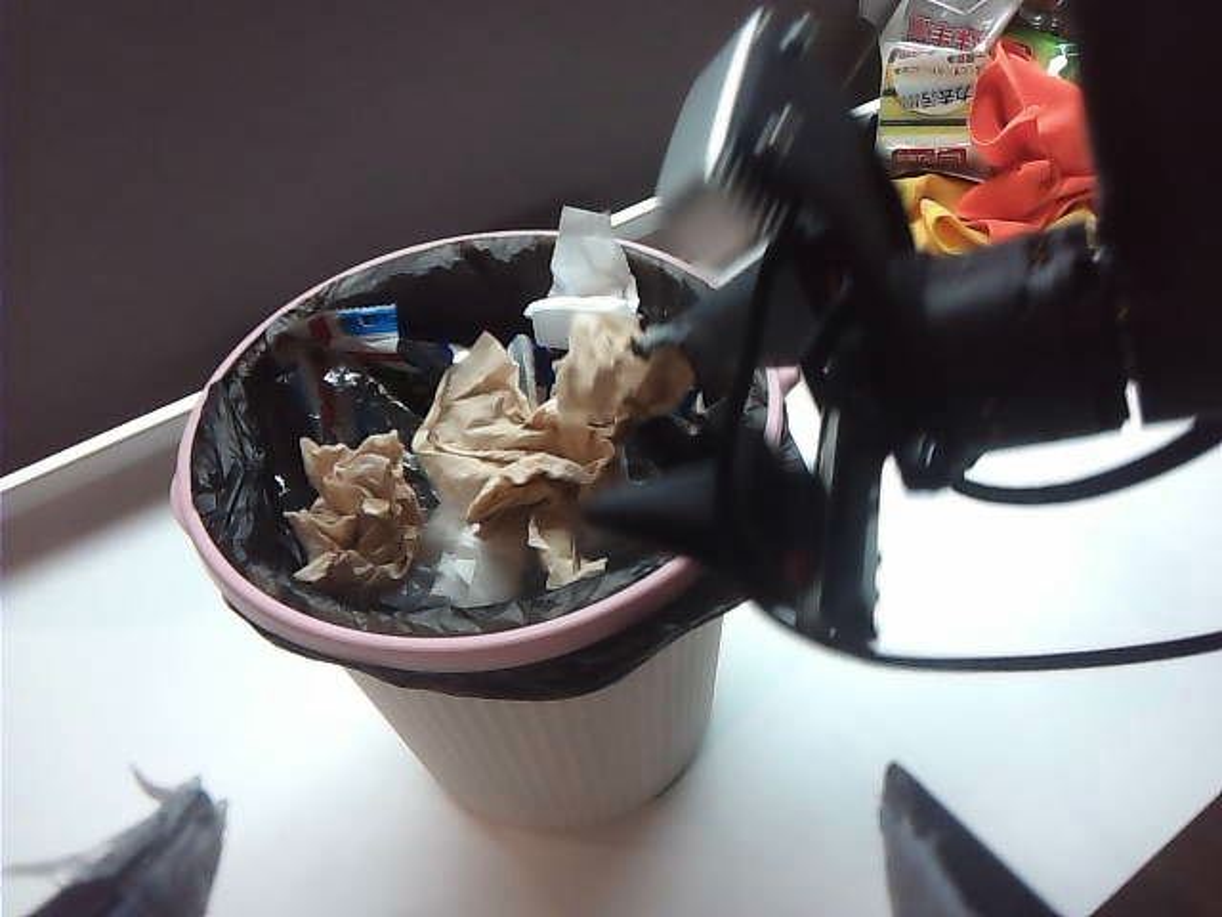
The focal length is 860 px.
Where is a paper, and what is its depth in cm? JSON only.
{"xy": [358, 533], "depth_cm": 31.9}
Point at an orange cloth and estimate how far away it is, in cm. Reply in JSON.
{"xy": [1028, 115], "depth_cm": 79.5}
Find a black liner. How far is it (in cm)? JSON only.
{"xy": [455, 291], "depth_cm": 44.0}
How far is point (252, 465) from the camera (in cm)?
35.7
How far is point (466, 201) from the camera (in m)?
0.793
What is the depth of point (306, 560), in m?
0.328
